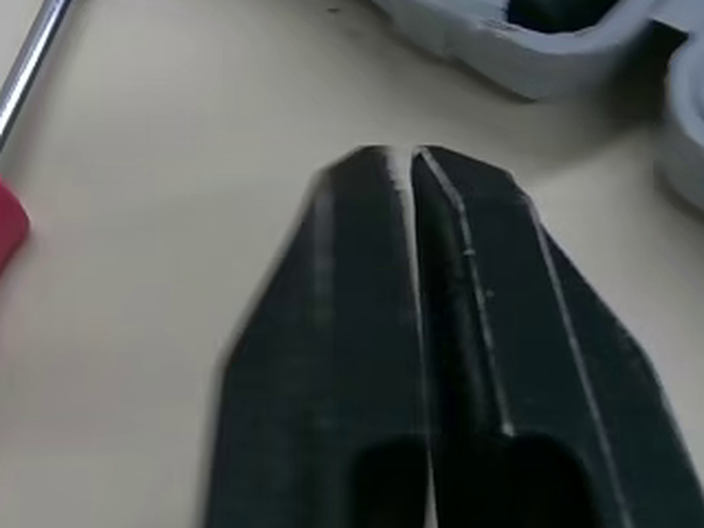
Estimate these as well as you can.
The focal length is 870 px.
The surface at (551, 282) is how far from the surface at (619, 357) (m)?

0.008 m

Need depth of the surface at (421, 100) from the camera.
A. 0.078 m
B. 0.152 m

B

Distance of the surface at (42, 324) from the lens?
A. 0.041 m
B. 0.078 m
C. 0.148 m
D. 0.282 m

C

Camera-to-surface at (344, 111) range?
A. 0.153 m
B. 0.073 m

A

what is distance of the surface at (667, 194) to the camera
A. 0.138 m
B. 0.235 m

A

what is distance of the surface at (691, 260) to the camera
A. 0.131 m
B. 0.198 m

A

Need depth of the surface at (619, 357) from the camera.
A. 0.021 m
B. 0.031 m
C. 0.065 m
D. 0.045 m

C

